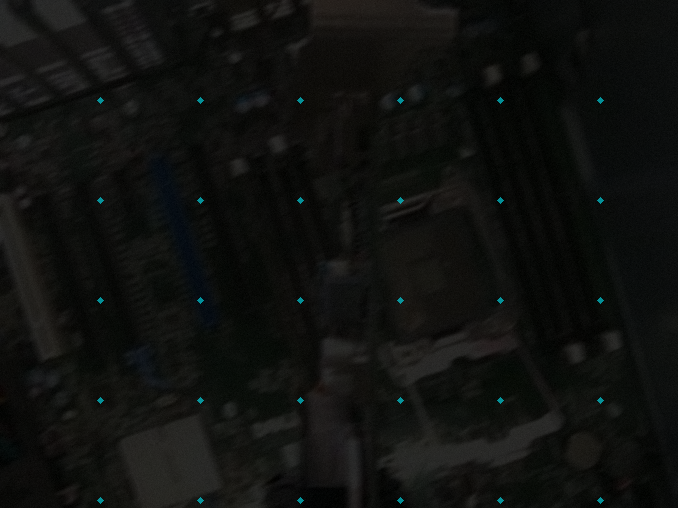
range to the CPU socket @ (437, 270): 369 mm
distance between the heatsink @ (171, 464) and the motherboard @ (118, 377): 53 mm
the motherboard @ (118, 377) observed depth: 355 mm
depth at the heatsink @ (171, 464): 349 mm
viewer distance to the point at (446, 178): 371 mm
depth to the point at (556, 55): 362 mm
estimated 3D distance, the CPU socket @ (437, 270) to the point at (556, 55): 123 mm
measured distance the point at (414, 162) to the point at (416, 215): 28 mm
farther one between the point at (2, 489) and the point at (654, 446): the point at (654, 446)
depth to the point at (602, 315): 376 mm
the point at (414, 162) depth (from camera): 371 mm
